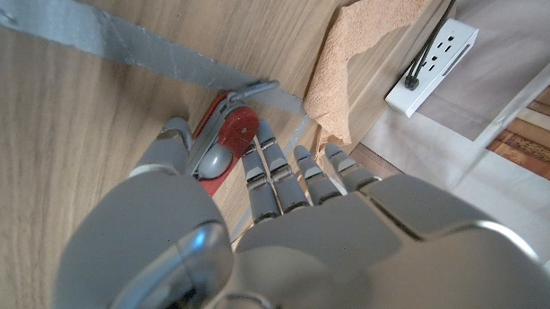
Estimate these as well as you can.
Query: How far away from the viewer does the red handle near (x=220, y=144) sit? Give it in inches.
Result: 5.6 in.
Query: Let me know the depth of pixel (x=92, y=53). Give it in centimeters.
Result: 9.0 cm.
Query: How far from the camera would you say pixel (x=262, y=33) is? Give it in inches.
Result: 5.5 in.
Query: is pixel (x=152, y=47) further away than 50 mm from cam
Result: Yes.
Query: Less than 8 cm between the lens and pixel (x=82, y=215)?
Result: No.
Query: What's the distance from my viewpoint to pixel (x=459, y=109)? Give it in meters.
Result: 0.370 m.
